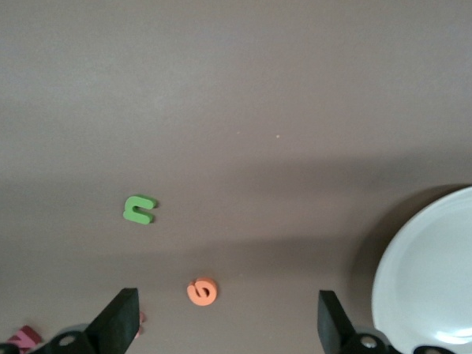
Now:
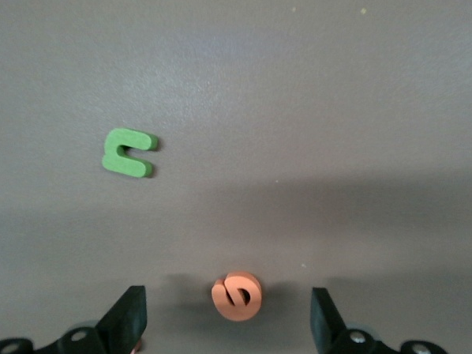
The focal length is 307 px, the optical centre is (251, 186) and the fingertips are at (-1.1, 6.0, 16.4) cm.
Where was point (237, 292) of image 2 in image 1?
[202, 289]
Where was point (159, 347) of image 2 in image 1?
[155, 319]
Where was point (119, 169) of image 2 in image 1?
[133, 219]
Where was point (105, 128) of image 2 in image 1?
[124, 193]
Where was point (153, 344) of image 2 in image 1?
[151, 318]
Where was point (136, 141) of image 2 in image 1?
[144, 204]
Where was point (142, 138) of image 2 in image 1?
[147, 203]
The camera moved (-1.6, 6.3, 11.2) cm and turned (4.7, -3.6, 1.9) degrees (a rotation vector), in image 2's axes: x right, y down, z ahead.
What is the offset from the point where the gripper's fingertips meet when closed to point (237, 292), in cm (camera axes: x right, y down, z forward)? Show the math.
In image 1: (202, 289)
Lens distortion: small
Corrected for the turn = (202, 289) rotated by (-4.7, 3.6, -1.9) degrees = (224, 318)
Shift in y = 318 − 292 = 26 px
Pixels from centre = 318 − 186 = 132 px
Depth = (focal length × move down − pixels from centre × move ahead) / shift = (307 × 6.3 − 132 × 11.2) / 26 = (1934.1 − 1478.4) / 26 = 455.7 / 26 = 17.5 cm
Right of the camera = (x − centre x) × depth / focal length = (237 − 251) × 17.5 / 307 = -0.8 cm
Down from the camera = (y − centre y) × depth / focal length = (292 − 186) × 17.5 / 307 = 6.0 cm
Offset = (right, down, depth) − fingertips = (-0.8, 6.0, 17.5) − (-1.1, 6.0, 16.4) = (0.3, 0.0, 1.1) cm
Between the fingers? maybe
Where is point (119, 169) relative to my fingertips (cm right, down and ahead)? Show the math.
In image 1: (133, 219)
Lens distortion: small
Corrected for the turn = (133, 219) rotated by (-4.7, 3.6, -1.9) degrees = (155, 247)
Shift in y = 247 − 169 = 78 px
Pixels from centre = 247 − 186 = 61 px
Depth = (focal length × move down − pixels from centre × move ahead) / shift = (307 × 6.3 − 61 × 11.2) / 78 = (1934.1 − 683.2) / 78 = 1250.9 / 78 = 16.0 cm
Right of the camera = (x − centre x) × depth / focal length = (119 − 251) × 16.0 / 307 = -6.9 cm
Down from the camera = (y − centre y) × depth / focal length = (169 − 186) × 16.0 / 307 = -0.9 cm
Offset = (right, down, depth) − fingertips = (-6.9, -0.9, 16.0) − (-1.1, 6.0, 16.4) = (-5.8, -6.9, -0.4) cm
Between the fingers? no
